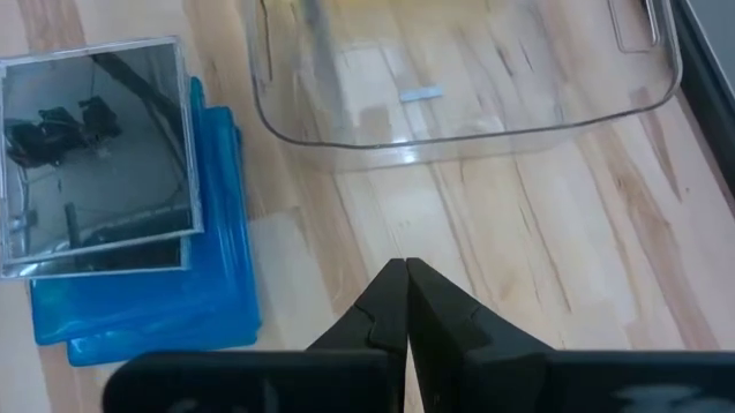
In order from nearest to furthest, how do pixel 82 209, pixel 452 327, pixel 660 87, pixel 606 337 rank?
pixel 452 327 < pixel 82 209 < pixel 606 337 < pixel 660 87

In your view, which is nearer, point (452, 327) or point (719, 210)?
point (452, 327)

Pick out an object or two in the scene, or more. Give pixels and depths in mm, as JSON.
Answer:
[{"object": "silver disc", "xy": [98, 149], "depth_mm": 255}]

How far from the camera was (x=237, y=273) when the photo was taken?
27.2 centimetres

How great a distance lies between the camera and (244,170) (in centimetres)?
30.9

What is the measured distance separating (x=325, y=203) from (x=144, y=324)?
0.158 m

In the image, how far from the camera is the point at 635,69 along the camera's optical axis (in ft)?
1.100

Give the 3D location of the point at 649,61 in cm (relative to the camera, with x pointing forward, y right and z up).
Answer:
(33.7, 25.6, 13.2)

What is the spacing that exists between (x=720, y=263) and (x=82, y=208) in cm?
49.5

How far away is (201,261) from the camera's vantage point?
0.875 ft

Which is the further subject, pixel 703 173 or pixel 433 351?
pixel 703 173

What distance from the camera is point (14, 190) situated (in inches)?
9.81

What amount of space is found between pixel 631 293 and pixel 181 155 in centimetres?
36.5

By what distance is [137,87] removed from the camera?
0.263 meters

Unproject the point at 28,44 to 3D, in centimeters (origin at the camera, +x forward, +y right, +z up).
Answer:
(32.0, -29.0, 13.8)

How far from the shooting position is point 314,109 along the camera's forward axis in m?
0.320

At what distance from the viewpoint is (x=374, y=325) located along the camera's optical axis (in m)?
0.065

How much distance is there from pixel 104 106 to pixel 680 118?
46.8 centimetres
